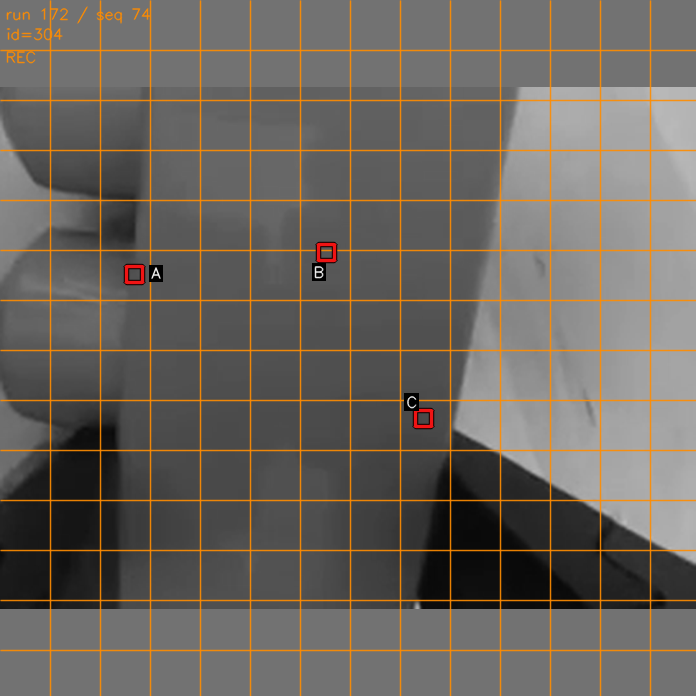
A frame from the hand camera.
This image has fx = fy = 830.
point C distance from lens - 9.4 centimeters
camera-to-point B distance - 8.7 centimeters
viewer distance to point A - 8.6 centimeters
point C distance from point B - 2.2 centimeters
